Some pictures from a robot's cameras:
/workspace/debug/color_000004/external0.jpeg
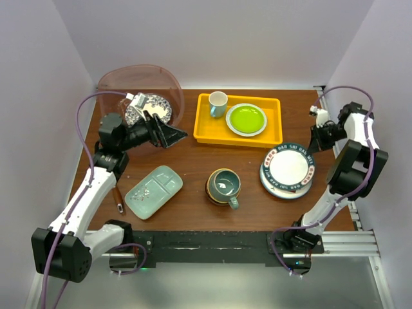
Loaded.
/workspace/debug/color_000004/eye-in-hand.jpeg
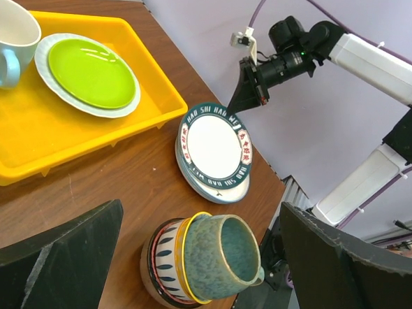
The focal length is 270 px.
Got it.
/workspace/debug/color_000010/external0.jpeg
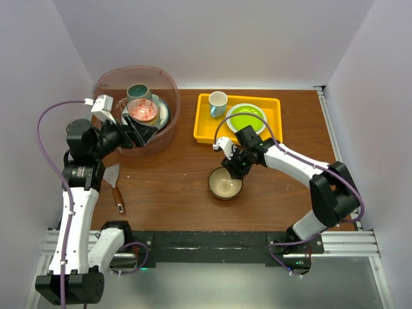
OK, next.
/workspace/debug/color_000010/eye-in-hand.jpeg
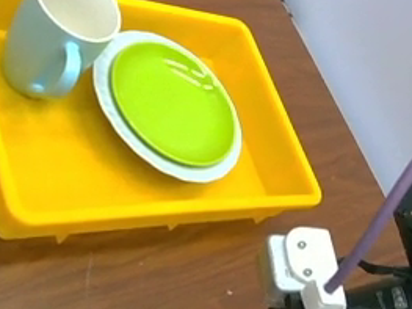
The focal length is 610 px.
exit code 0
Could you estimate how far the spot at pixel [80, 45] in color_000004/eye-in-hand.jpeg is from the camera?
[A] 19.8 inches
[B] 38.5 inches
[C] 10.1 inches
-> [A]
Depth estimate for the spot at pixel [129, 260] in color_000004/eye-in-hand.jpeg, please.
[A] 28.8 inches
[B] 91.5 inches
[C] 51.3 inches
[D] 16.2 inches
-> [D]
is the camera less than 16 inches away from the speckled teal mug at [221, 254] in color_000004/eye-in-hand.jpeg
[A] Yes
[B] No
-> [A]
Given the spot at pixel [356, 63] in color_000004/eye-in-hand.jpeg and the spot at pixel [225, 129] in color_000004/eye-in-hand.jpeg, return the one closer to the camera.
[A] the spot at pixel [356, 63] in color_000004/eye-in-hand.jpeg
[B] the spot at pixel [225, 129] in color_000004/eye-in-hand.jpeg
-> [A]
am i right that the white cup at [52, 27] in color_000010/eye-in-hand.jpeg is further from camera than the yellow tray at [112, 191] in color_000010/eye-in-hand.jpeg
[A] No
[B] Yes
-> [A]
